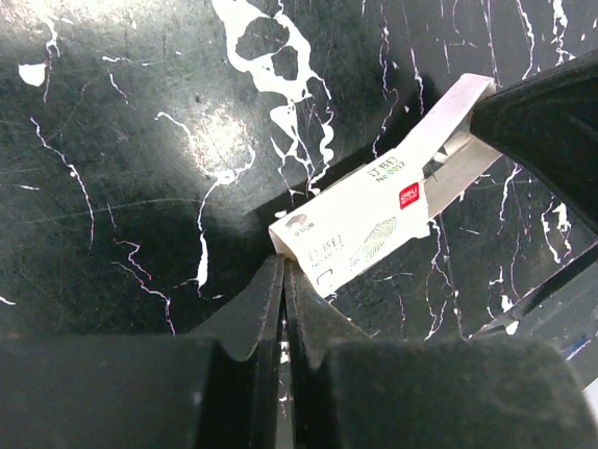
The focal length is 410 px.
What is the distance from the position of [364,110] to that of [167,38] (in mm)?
70

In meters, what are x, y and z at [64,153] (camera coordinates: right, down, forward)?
(-0.064, -0.019, 0.108)

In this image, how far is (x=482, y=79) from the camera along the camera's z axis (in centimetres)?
14.3

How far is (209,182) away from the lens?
12.9 centimetres

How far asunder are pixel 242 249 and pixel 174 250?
2.3 centimetres

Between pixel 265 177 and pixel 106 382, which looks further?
pixel 265 177

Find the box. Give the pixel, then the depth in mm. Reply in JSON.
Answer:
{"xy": [364, 225], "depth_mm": 136}

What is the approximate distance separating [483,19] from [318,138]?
0.081 metres

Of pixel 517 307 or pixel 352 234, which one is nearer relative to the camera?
pixel 352 234

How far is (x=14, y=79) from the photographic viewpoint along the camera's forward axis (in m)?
0.097

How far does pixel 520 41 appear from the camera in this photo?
0.547ft

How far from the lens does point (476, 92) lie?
14.2 cm

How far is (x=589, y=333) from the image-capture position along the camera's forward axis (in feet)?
0.963

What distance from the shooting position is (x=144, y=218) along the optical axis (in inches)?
4.88

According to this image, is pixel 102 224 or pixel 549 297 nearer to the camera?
pixel 102 224

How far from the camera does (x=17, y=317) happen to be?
117 mm

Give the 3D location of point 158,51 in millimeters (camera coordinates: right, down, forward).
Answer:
(-38, -48, 110)

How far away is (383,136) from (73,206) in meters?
0.107
